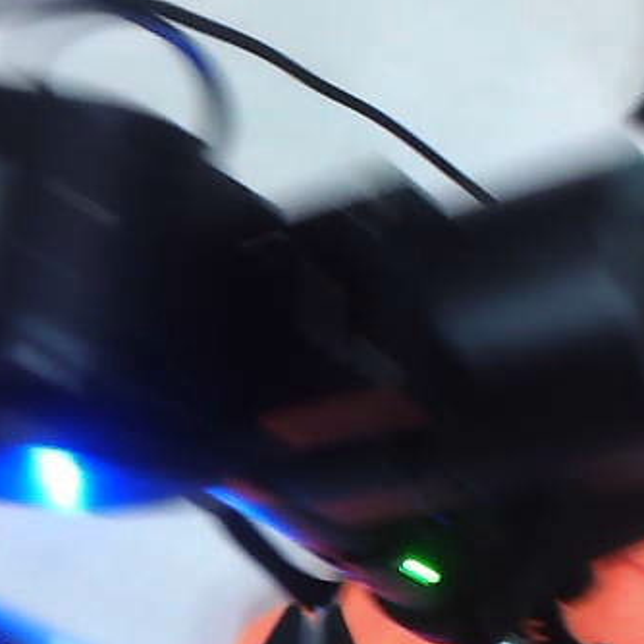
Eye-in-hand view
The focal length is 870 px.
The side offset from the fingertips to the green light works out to 12 mm right.
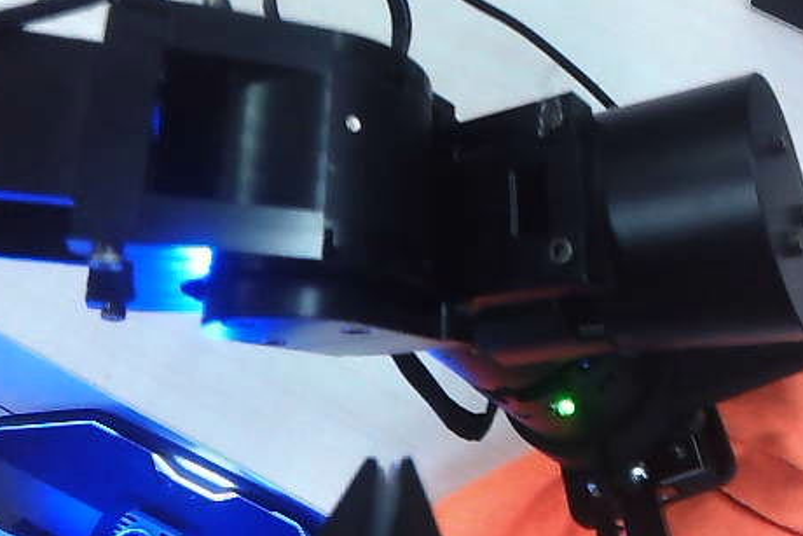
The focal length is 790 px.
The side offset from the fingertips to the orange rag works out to 126 mm right.
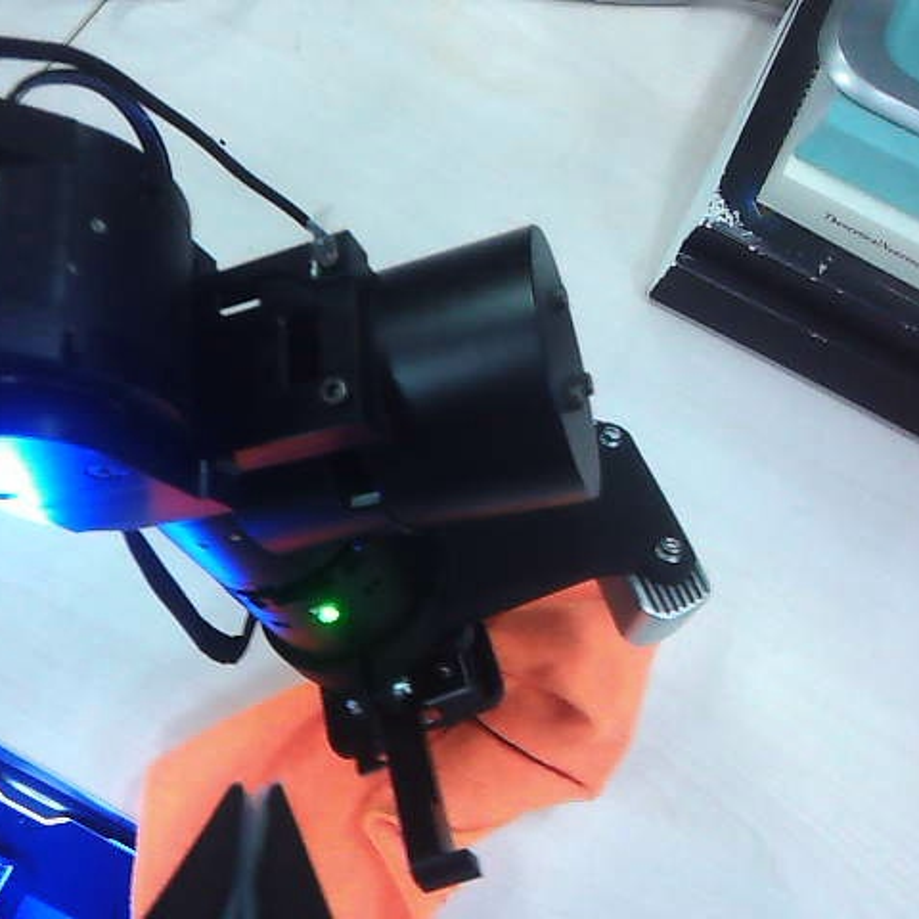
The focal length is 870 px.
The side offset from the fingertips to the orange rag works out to 84 mm right.
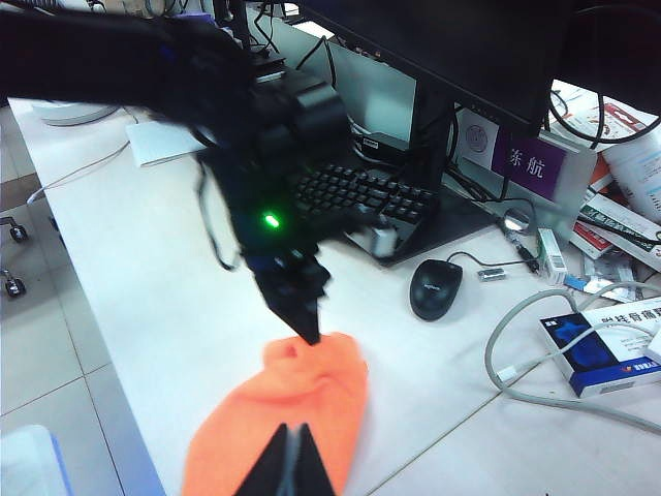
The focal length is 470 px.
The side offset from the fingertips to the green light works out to 48 mm left.
